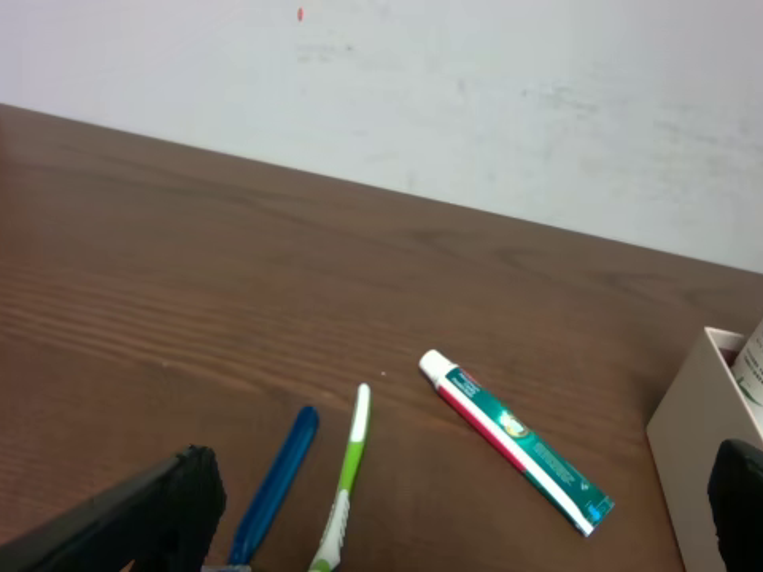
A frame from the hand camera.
<question>Would moving the gripper rightward in the image take it from the toothpaste tube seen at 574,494 toward the white cap seen at 437,366?</question>
<answer>No</answer>
<question>Reading the image from its top edge downward, does the white cap seen at 437,366 come after the toothpaste tube?</question>
<answer>No</answer>
<question>A caption banner slides in from one edge of the photo. From which edge, bottom or top, must it come to cover the white cap seen at 437,366 before the toothpaste tube?</question>
<answer>Top</answer>
<question>If the toothpaste tube and the white cap seen at 437,366 are sorted by x with reverse=True, which ends up last, the toothpaste tube or the white cap seen at 437,366?</question>
<answer>The white cap</answer>
